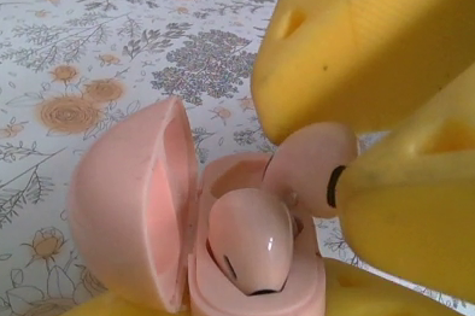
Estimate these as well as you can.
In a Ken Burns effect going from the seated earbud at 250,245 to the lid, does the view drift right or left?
left
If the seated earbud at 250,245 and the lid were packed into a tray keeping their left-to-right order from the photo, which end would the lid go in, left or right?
left
